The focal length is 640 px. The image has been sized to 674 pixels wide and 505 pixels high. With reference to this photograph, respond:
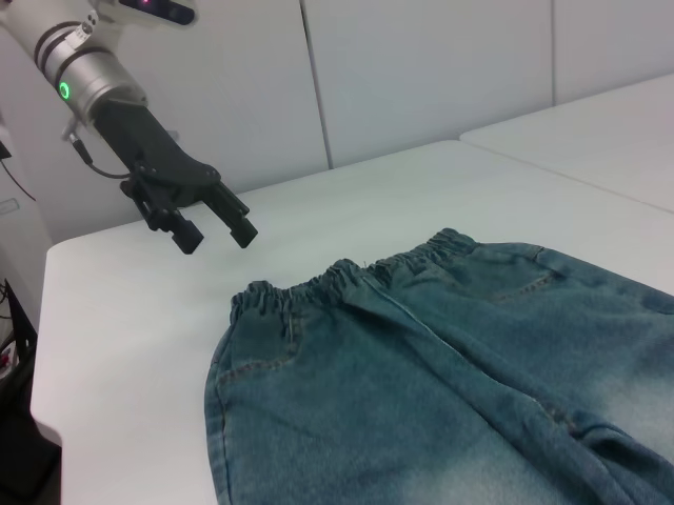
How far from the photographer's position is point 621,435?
0.37 meters

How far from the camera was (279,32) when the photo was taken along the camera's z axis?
33.69 inches

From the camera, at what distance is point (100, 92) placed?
0.51 meters

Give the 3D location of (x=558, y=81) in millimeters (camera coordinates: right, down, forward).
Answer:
(342, -275, 1024)

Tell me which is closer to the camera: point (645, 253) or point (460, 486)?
point (460, 486)

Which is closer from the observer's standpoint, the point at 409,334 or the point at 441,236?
the point at 409,334

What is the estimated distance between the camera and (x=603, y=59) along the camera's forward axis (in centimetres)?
103.4

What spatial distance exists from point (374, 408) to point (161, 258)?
400 mm

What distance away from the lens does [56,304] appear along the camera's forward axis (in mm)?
675

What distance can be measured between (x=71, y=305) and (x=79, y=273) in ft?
0.28

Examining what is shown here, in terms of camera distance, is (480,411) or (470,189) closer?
(480,411)

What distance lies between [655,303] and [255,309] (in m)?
0.32

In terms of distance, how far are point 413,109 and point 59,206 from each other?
52.0cm

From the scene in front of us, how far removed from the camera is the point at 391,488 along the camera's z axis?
372mm

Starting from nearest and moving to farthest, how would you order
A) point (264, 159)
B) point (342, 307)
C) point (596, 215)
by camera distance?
point (342, 307) < point (596, 215) < point (264, 159)

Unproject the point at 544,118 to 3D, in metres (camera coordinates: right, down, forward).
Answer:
(0.313, -0.212, 1.000)

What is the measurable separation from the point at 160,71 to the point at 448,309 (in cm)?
52.9

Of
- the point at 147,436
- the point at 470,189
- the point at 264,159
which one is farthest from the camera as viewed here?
the point at 264,159

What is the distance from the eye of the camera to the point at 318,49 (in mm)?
882

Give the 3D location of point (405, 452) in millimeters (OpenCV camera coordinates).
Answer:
(38, 122, 393)

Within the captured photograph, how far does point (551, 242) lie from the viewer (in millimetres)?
609

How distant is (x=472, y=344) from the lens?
1.552ft

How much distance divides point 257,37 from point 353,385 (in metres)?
0.56
